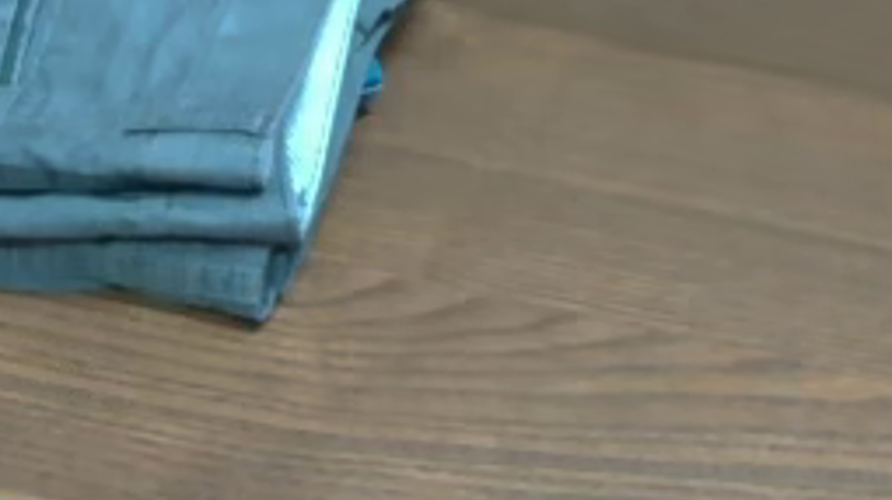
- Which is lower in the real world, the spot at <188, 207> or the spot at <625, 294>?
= spot at <625, 294>
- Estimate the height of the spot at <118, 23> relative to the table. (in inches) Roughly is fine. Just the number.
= 2
